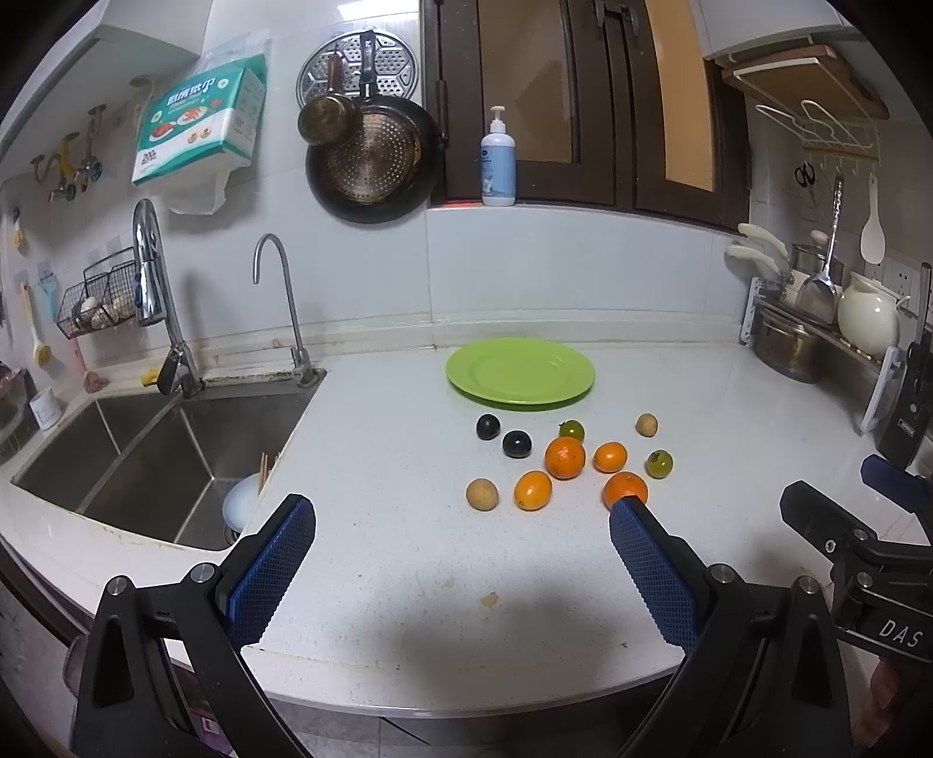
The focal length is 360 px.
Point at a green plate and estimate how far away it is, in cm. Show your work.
Position in the image: (510, 369)
Edges: (445, 371), (594, 371)
Size in pixels = 594 − 445 = 149 px
True size ≈ 21.6 cm
Depth = focal length × true size / size in pixels = 360 × 21.6 / 149 = 52.2 cm
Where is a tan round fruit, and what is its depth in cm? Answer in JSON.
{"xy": [481, 490], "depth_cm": 29.8}
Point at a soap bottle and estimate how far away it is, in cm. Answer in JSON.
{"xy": [497, 148], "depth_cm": 48.4}
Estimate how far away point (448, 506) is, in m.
0.312
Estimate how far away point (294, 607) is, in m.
0.213
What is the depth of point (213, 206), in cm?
44.3
